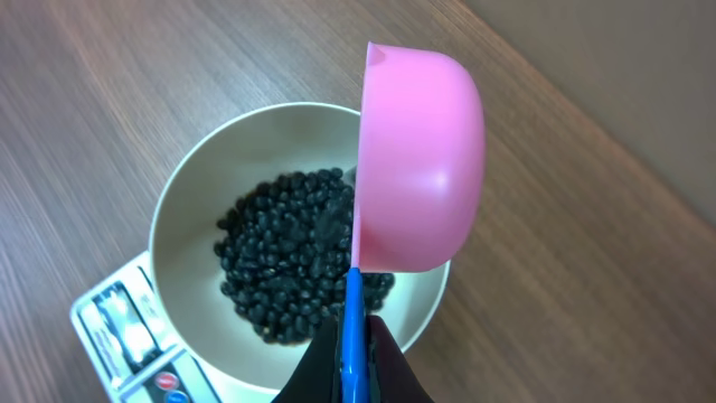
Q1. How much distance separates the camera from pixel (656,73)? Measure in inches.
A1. 11.7

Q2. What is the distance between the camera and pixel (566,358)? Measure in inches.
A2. 11.1

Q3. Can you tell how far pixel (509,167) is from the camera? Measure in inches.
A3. 13.3

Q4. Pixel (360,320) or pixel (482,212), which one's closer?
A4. pixel (360,320)

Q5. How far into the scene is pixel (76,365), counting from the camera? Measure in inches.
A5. 10.5

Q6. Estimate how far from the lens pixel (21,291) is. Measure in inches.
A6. 11.1

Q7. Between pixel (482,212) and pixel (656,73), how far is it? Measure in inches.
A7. 7.1

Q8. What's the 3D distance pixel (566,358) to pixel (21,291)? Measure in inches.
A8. 17.0

